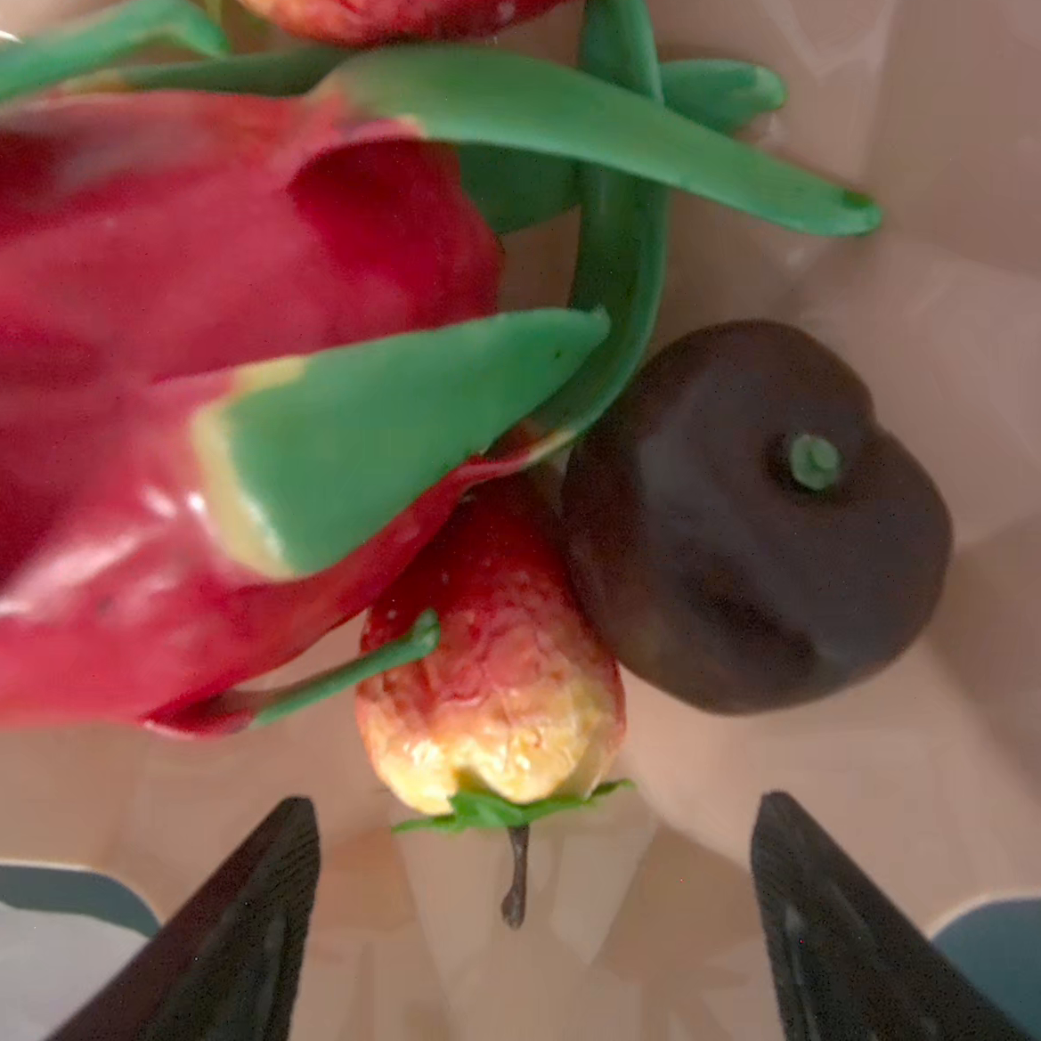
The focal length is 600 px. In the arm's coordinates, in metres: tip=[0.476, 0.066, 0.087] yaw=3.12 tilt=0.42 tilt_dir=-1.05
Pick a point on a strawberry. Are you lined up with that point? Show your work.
Strawberry: pixel (488, 695)
Where the gripper would land: (534, 780)
Gap right in the picture ≈ -0.008 m
Gap up in the picture ≈ 0.014 m
Picture right, in the arm's axes = (cos(yaw), sin(yaw)) = (cos(3.12), sin(3.12)) = (-1.000, 0.022)
Picture up, in the arm's axes = (-sin(yaw), cos(yaw)) = (-0.022, -1.000)
Move = gap right × picture right + gap up × picture up = -0.008 × (-1.000, 0.022) + 0.014 × (-0.022, -1.000) = (0.008, -0.014) m
Target = tip + move = (0.476, 0.066) + (0.008, -0.014) = (0.484, 0.052) m
Length of the move = √(0.008² + (-0.014)²) = 0.016 m
Lined up (within 0.02 m)? 0.016 < 0.02, so yes
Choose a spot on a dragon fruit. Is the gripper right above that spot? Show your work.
Dragon fruit: pixel (67, 389)
Where the gripper would land: (534, 780)
Gap right in the picture ≈ -0.041 m
Gap up in the picture ≈ 0.063 m
Picture right, in the arm's axes = (cos(yaw), sin(yaw)) = (cos(3.12), sin(3.12)) = (-1.000, 0.022)
Picture up, in the arm's axes = (-sin(yaw), cos(yaw)) = (-0.022, -1.000)
Move = gap right × picture right + gap up × picture up = -0.041 × (-1.000, 0.022) + 0.063 × (-0.022, -1.000) = (0.040, -0.064) m
Target = tip + move = (0.476, 0.066) + (0.040, -0.064) = (0.516, 0.002) m
Length of the move = √(0.040² + (-0.064)²) = 0.075 m
Lined up (within 0.02 m)? 0.075 ≥ 0.02, so no
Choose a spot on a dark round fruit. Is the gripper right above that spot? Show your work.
Dark round fruit: pixel (751, 527)
Where the gripper would land: (534, 780)
Gap right in the picture ≈ 0.034 m
Gap up in the picture ≈ 0.045 m
Picture right, in the arm's axes = (cos(yaw), sin(yaw)) = (cos(3.12), sin(3.12)) = (-1.000, 0.022)
Picture up, in the arm's axes = (-sin(yaw), cos(yaw)) = (-0.022, -1.000)
Move = gap right × picture right + gap up × picture up = 0.034 × (-1.000, 0.022) + 0.045 × (-0.022, -1.000) = (-0.035, -0.044) m
Target = tip + move = (0.476, 0.066) + (-0.035, -0.044) = (0.441, 0.022) m
Length of the move = √((-0.035)² + (-0.044)²) = 0.056 m
Lined up (within 0.02 m)? 0.056 ≥ 0.02, so no
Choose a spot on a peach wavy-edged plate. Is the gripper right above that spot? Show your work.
Peach wavy-edged plate: pixel (1037, 621)
Where the gripper would land: (534, 780)
Gap right in the picture ≈ 0.082 m
Gap up in the picture ≈ 0.029 m
Picture right, in the arm's axes = (cos(yaw), sin(yaw)) = (cos(3.12), sin(3.12)) = (-1.000, 0.022)
Picture up, in the arm's axes = (-sin(yaw), cos(yaw)) = (-0.022, -1.000)
Move = gap right × picture right + gap up × picture up = 0.082 × (-1.000, 0.022) + 0.029 × (-0.022, -1.000) = (-0.083, -0.027) m
Target = tip + move = (0.476, 0.066) + (-0.083, -0.027) = (0.393, 0.039) m
Length of the move = √((-0.083)² + (-0.027)²) = 0.087 m
Lined up (within 0.02 m)? 0.087 ≥ 0.02, so no
